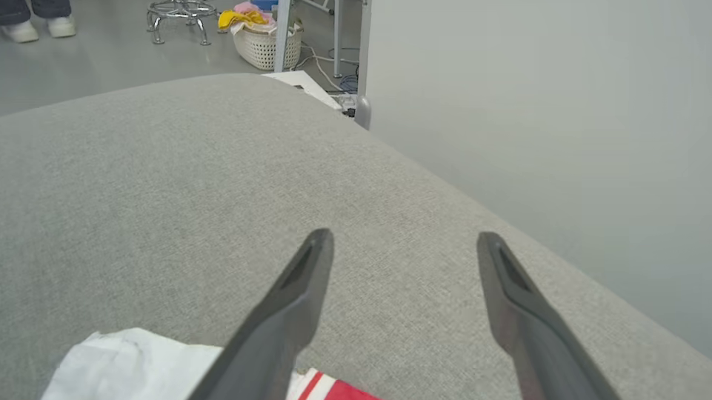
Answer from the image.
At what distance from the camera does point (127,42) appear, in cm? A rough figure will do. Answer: From where the picture was taken, point (127,42) is about 172 cm away.
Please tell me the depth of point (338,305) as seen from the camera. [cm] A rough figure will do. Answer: The camera depth at point (338,305) is 24 cm.
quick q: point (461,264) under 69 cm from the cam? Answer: Yes
